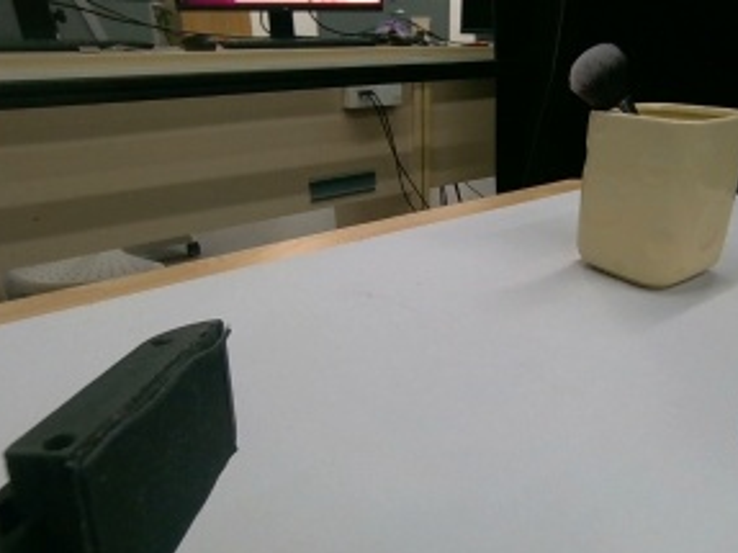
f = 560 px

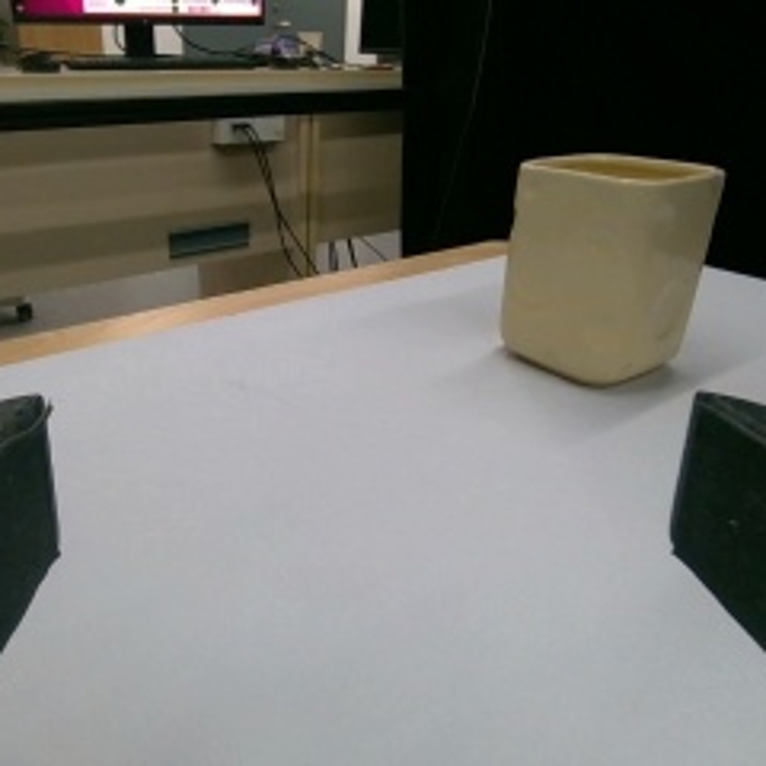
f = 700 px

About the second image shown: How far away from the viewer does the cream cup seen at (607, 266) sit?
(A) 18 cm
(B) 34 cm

(B)

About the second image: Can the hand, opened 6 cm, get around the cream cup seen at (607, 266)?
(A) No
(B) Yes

(A)

